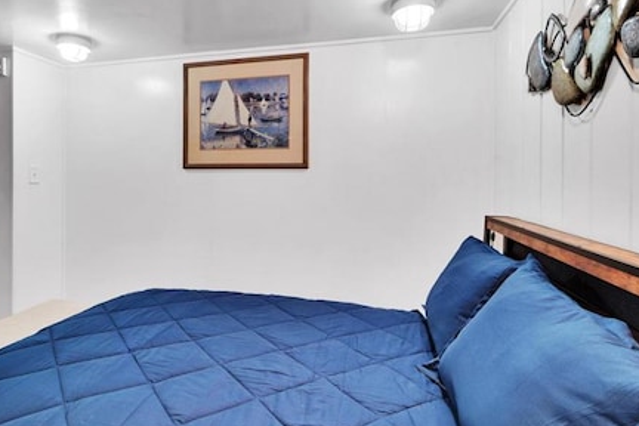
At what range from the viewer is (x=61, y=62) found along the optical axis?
298cm

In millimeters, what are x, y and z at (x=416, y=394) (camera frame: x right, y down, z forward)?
(259, 501, 1261)

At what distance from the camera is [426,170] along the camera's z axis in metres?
2.74

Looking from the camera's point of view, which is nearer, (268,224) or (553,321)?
(553,321)

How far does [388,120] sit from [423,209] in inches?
24.0

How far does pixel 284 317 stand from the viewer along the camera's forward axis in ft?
6.05

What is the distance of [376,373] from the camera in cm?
137

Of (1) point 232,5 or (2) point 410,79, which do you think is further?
(2) point 410,79

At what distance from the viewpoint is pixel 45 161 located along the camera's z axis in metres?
2.92

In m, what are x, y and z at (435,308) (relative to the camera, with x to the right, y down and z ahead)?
(0.43, 0.36, 1.73)

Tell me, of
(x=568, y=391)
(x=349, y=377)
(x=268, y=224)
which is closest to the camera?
(x=568, y=391)

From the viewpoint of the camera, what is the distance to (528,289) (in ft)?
4.06

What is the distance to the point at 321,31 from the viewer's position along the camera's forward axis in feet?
8.33

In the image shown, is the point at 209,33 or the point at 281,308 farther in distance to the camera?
the point at 209,33

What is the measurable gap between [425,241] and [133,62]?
247 cm

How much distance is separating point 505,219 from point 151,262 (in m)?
2.39

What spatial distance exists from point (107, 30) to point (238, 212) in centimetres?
146

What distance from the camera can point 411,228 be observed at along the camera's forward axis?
110 inches

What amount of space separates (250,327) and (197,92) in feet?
6.27

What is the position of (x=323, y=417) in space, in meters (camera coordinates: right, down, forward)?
(0.00, 0.51, 1.11)

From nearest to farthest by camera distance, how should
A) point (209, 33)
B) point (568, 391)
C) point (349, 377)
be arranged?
point (568, 391) → point (349, 377) → point (209, 33)

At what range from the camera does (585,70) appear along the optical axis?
4.69 ft

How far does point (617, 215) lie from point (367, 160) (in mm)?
1595
